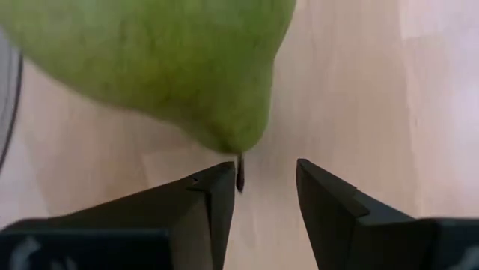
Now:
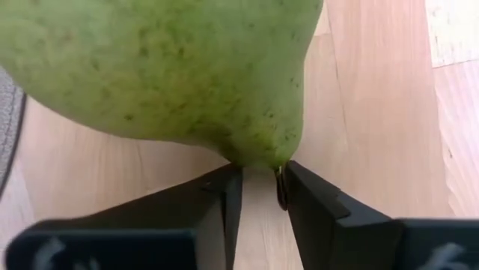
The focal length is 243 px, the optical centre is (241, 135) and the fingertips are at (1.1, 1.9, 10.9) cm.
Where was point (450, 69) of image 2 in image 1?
[418, 42]
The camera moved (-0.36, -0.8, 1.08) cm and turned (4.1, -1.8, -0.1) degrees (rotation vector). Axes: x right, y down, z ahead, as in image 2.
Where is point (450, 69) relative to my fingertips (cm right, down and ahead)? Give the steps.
In image 1: (418, 42)
Lens distortion: small
Corrected for the turn = (418, 42) rotated by (-4.1, 1.8, 0.1) degrees = (426, 60)
Shift in x = 426 − 450 = -24 px
Pixels from centre = 426 − 241 = 185 px
Depth = (focal length × move right − pixels from centre × move ahead) ÷ shift = (243 × (-0.36) − 185 × 1.08) ÷ (-24) = (-87.48 − 199.8) ÷ (-24) = -287.28 ÷ (-24) = 12.0 cm
Right of the camera ≈ 10.5 cm
Down from the camera ≈ -3.3 cm
From the fingertips = (right, down, depth) − fingertips = (10.5, -3.3, 12.0) − (1.1, 1.9, 10.9) = (9.4, -5.2, 1.1) cm
Between the fingers? no
